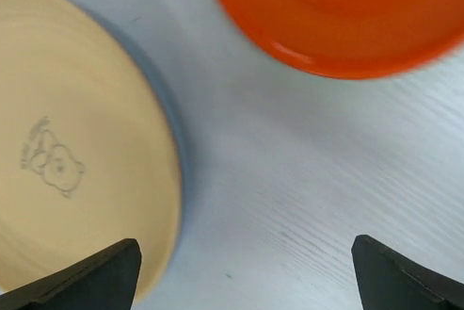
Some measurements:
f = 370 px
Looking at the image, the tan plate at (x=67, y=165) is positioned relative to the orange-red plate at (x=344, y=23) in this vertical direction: down.
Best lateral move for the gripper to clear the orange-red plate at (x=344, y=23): left.
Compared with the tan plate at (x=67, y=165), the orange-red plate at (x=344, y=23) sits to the right in the photo.
